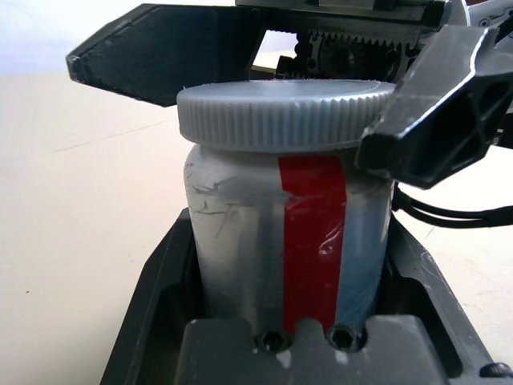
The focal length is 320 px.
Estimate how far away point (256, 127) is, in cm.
6.5
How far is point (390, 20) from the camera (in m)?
0.113
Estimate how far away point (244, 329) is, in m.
0.064
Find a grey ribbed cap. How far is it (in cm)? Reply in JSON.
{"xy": [284, 116], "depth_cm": 6.4}
